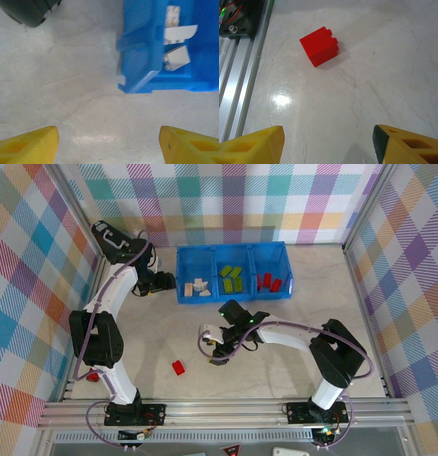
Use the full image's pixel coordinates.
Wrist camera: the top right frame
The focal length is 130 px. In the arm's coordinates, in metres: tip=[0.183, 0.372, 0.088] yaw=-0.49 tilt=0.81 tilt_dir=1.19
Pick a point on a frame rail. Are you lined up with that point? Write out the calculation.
Frame rail: at (239, 85)
Going straight down, the gripper lands at: (336, 131)
Gap right in the image ≈ -0.147 m
Gap up in the image ≈ 0.068 m
Image right, in the arm's axes = (cos(yaw), sin(yaw)) = (cos(-0.49), sin(-0.49)) = (0.882, -0.471)
Image up, in the arm's axes = (-sin(yaw), cos(yaw)) = (0.471, 0.882)
Move = gap right · image right + gap up · image up = -0.147 · (0.882, -0.471) + 0.068 · (0.471, 0.882) = (-0.098, 0.129) m
Goal = tip + move = (0.183, 0.372) + (-0.098, 0.129) = (0.085, 0.501) m
Length of the move = √((-0.098)² + 0.129²) = 0.162 m
Lined up (within 0.02 m)? 0.162 ≥ 0.02, so no
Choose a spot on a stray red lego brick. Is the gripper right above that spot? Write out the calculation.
Stray red lego brick: at (318, 46)
Going straight down, the gripper lands at: (336, 131)
Gap right in the image ≈ -0.016 m
Gap up in the image ≈ 0.102 m
Image right, in the arm's axes = (cos(yaw), sin(yaw)) = (cos(-0.49), sin(-0.49)) = (0.882, -0.471)
Image up, in the arm's axes = (-sin(yaw), cos(yaw)) = (0.471, 0.882)
Move = gap right · image right + gap up · image up = -0.016 · (0.882, -0.471) + 0.102 · (0.471, 0.882) = (0.034, 0.097) m
Goal = tip + move = (0.183, 0.372) + (0.034, 0.097) = (0.217, 0.469) m
Length of the move = √(0.034² + 0.097²) = 0.103 m
Lined up (within 0.02 m)? 0.103 ≥ 0.02, so no
